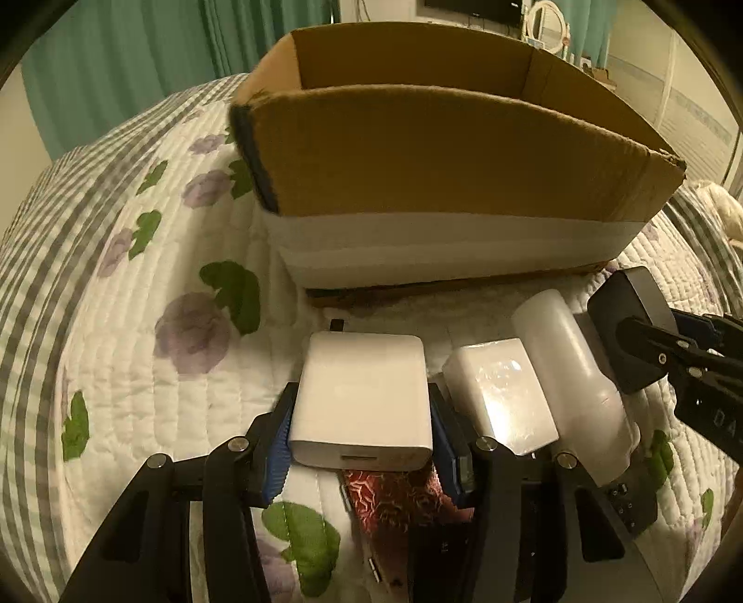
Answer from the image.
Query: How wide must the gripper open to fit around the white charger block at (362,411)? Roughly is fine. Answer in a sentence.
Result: The estimated width of the white charger block at (362,411) is 5 cm.
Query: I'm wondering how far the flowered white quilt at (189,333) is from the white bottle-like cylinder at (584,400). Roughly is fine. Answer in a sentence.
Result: The straight-line distance between the white bottle-like cylinder at (584,400) and the flowered white quilt at (189,333) is 18 cm.
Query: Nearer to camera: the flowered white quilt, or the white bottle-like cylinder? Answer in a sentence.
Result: Between the flowered white quilt and the white bottle-like cylinder, the one more in the foreground is the white bottle-like cylinder.
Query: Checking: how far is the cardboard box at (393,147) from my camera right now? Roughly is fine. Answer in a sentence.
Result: From the lens, the cardboard box at (393,147) is about 6 cm away.
